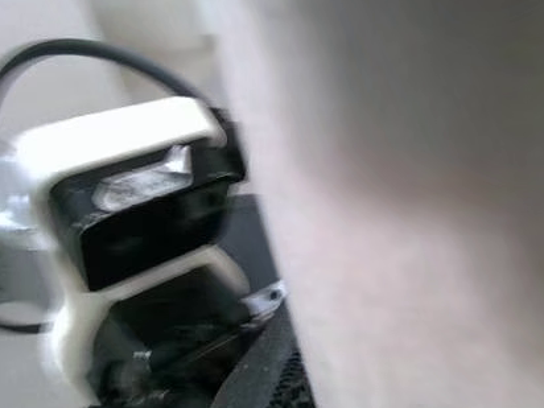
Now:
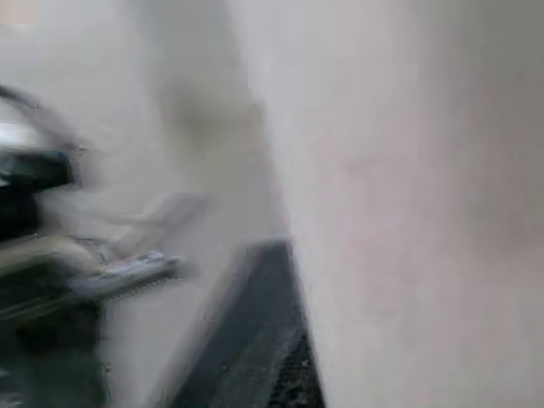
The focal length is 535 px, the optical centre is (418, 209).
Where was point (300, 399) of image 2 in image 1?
on the gripper
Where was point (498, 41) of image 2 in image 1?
out of view
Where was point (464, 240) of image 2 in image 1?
out of view
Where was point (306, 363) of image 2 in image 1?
on the gripper
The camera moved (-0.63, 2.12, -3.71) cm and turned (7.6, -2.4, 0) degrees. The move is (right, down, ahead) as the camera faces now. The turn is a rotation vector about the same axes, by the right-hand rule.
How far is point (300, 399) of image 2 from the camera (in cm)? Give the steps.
Match in image 1: it moves with the camera, so can't triangulate
Depth by eye ~ 6.0 cm
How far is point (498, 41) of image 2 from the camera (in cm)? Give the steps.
Match in image 1: out of view, so can't triangulate
Depth by eye ~ 4.4 cm
